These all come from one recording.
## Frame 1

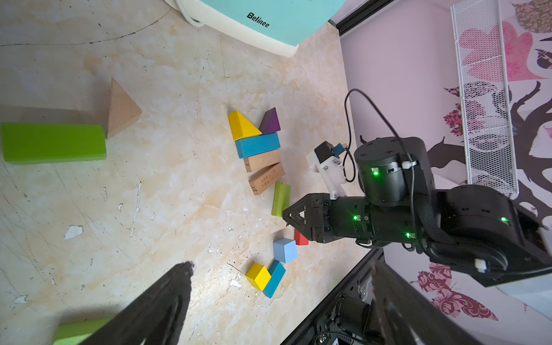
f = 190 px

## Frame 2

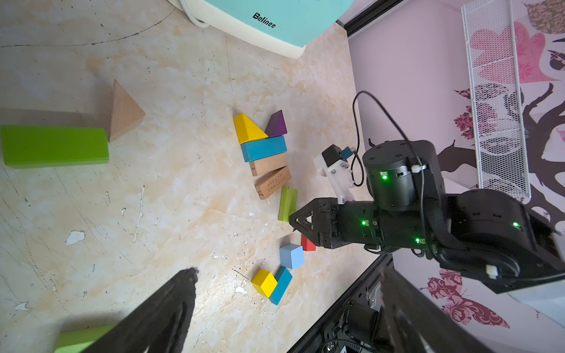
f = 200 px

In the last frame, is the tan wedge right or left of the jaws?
left
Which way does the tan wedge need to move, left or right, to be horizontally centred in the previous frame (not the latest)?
right
